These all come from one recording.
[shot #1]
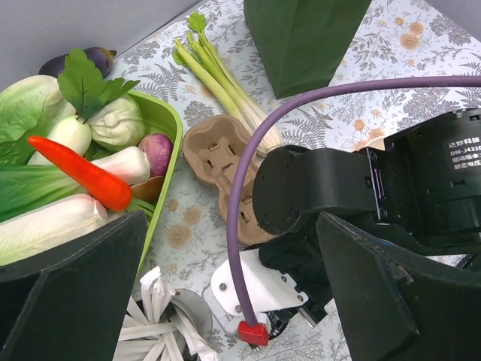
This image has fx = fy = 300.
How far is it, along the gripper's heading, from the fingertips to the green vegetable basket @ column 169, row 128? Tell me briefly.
About 0.328m, forward only.
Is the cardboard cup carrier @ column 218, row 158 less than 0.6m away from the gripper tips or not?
Yes
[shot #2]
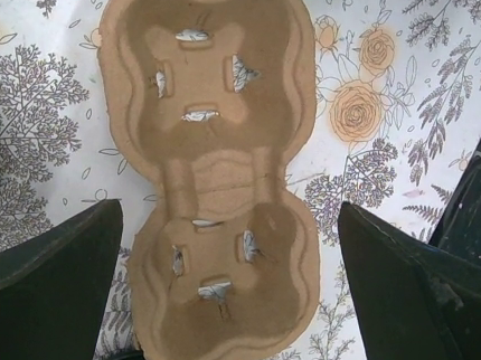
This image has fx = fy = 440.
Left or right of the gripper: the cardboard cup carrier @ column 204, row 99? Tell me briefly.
Left for the cardboard cup carrier @ column 204, row 99.
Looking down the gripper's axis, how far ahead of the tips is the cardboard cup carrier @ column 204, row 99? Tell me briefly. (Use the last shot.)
Looks like 0.107m.
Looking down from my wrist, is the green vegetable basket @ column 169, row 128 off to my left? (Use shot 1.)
Yes
